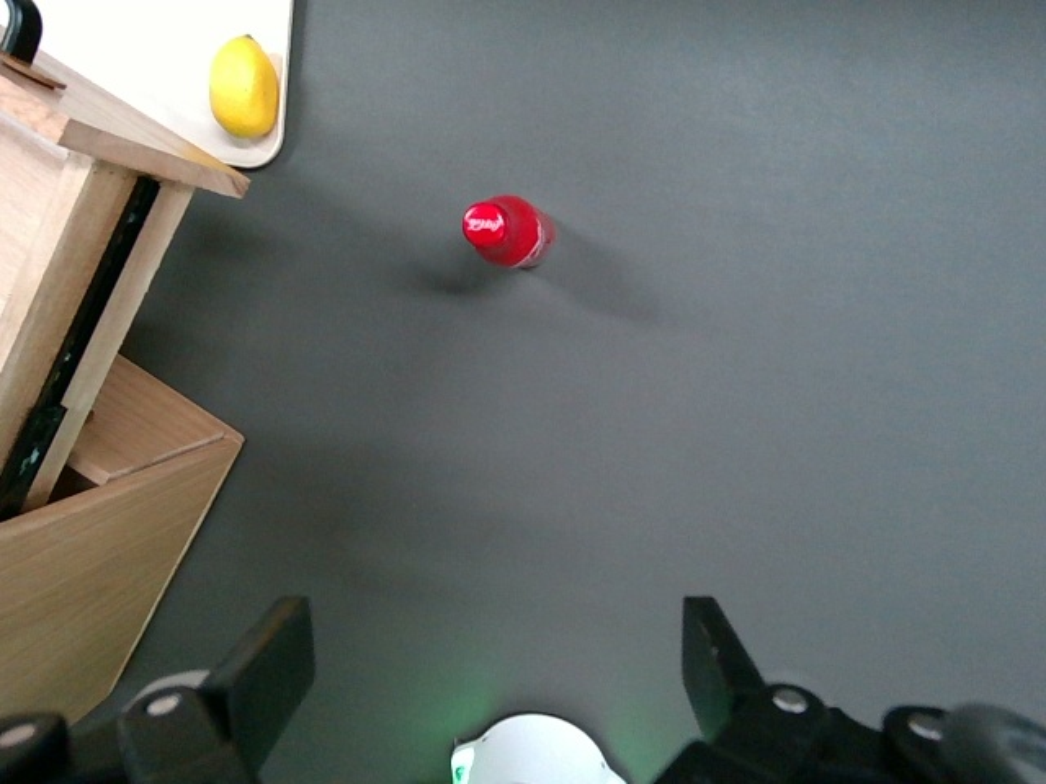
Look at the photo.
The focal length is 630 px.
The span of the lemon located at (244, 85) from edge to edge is 5.5 cm.
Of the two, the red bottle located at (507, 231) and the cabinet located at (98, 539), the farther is the cabinet.
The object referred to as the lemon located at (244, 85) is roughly 8.3 cm long.
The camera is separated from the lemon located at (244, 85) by 52.8 cm.
